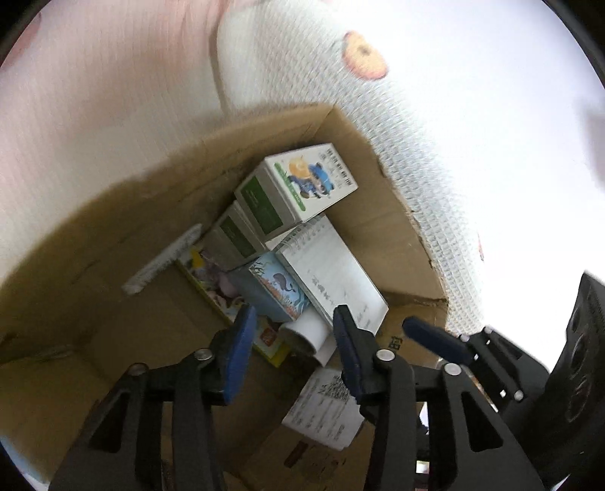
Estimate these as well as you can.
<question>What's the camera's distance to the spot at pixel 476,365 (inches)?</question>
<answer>4.5 inches, roughly.</answer>
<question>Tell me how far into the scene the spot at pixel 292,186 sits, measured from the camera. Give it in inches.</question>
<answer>6.1 inches or so.</answer>
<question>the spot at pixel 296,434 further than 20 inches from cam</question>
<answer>No.</answer>
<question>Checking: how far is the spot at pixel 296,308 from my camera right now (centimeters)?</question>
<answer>I'd estimate 20.5 centimeters.</answer>
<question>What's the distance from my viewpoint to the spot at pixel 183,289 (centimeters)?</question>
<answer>I'd say 23.2 centimeters.</answer>
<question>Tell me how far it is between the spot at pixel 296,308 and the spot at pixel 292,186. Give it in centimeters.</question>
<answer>Somewhere around 10.8 centimeters.</answer>
